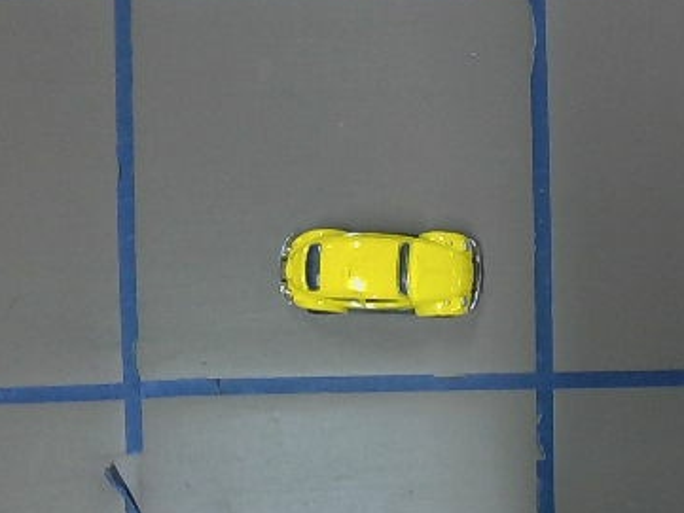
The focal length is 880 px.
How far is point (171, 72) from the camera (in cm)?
51.2
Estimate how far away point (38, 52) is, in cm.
51.3
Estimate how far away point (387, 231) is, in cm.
51.3
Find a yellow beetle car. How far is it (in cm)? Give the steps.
Pixel: (332, 269)
Endpoints: (281, 271), (479, 275)
Apparent size = sqrt((479 - 281)^2 + (275 - 271)^2) = 198 px
Physical size ≈ 11.2 cm
Depth = focal length * physical size / apparent size = 880 * 11.2 / 198 = 49.8 cm
